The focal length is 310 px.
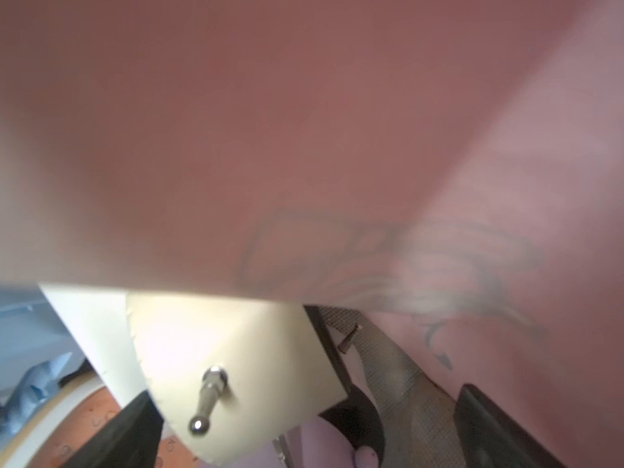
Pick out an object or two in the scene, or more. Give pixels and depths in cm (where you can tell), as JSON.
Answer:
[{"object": "alarm clock", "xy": [22, 408]}, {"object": "metal pin", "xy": [212, 394], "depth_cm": 8.3}]

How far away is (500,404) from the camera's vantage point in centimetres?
13.1

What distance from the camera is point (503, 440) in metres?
0.075

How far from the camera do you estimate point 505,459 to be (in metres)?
0.075

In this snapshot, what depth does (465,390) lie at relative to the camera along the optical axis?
0.302 feet

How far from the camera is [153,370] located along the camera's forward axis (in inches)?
3.34

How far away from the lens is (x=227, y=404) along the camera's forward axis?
0.088 metres

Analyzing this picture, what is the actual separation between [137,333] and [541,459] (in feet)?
0.337

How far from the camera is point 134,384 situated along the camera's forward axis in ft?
0.518

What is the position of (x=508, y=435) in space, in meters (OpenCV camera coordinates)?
(0.046, 0.044, 0.075)

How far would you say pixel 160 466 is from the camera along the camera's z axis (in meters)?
0.169

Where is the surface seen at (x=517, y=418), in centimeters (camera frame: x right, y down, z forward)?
(8.3, 7.0, 12.9)
